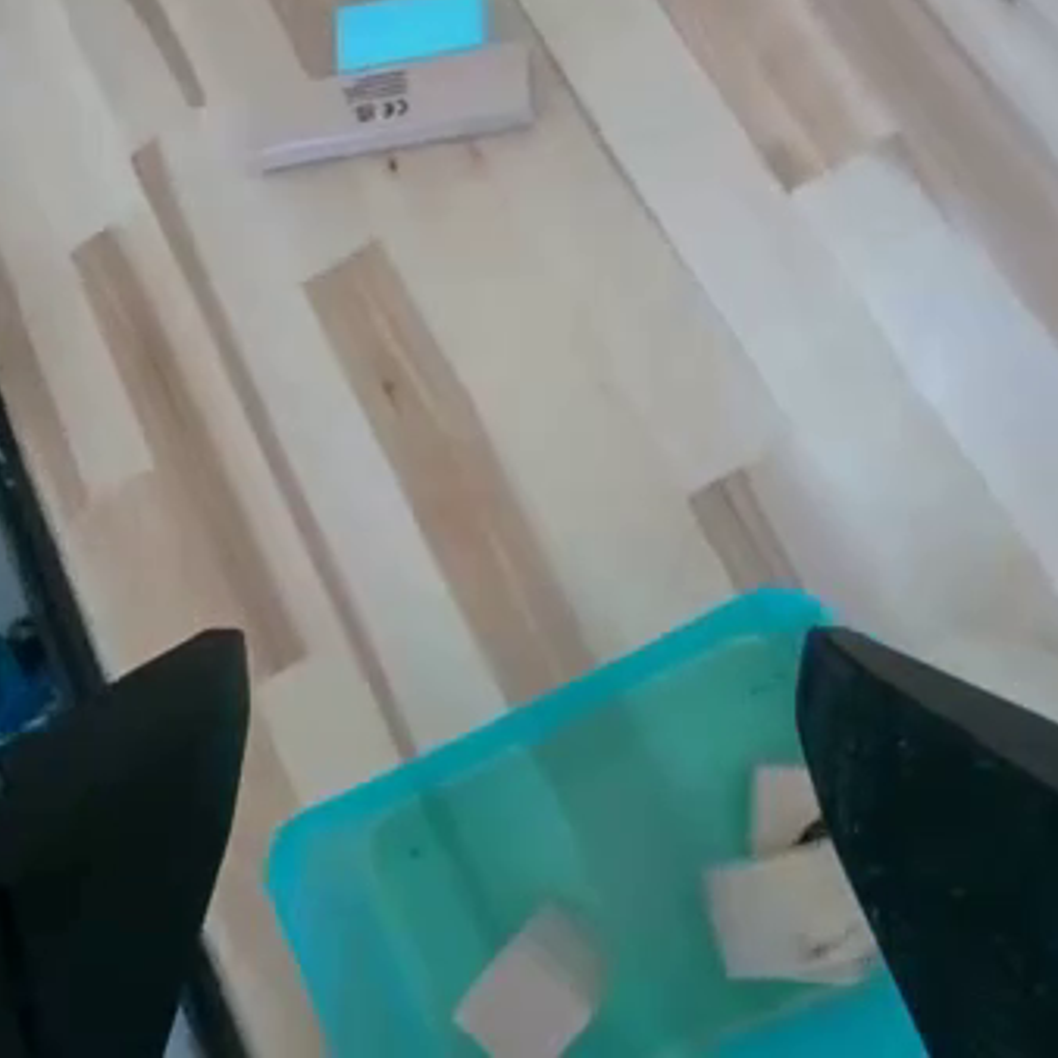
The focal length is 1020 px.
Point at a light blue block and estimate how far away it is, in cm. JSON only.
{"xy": [430, 23], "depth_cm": 41.1}
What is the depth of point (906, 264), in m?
0.357
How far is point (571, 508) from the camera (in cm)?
37.3
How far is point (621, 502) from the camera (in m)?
0.368
